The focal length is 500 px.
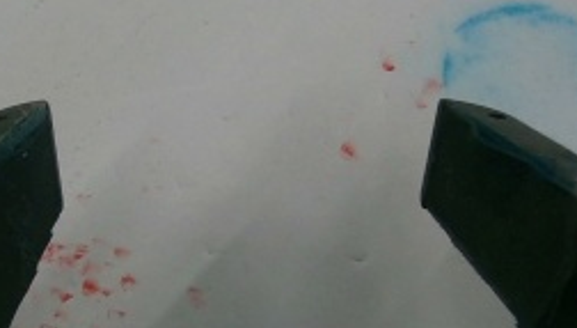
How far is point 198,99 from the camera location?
149mm

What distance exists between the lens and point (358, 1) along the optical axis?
0.160 m

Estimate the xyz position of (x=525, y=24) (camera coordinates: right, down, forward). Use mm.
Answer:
(66, -39, 150)

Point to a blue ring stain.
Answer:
[546, 60]

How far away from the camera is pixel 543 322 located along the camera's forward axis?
0.267ft

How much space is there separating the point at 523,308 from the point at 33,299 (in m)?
0.113

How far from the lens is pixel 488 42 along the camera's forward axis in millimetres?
148

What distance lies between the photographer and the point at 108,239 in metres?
0.130

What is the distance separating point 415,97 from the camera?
14.2 cm

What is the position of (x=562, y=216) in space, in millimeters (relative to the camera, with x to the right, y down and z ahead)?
(38, 7, 76)

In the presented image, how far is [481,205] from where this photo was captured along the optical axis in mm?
90

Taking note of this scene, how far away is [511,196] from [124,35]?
131 mm

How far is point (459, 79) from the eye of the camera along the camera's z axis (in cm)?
14.4

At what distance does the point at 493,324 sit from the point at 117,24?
14.3 cm

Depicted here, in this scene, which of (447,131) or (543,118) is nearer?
(447,131)

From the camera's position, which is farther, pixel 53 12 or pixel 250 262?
pixel 53 12

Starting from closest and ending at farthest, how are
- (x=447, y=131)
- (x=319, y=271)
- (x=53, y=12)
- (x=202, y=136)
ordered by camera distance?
(x=447, y=131) < (x=319, y=271) < (x=202, y=136) < (x=53, y=12)

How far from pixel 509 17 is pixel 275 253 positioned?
0.095 meters
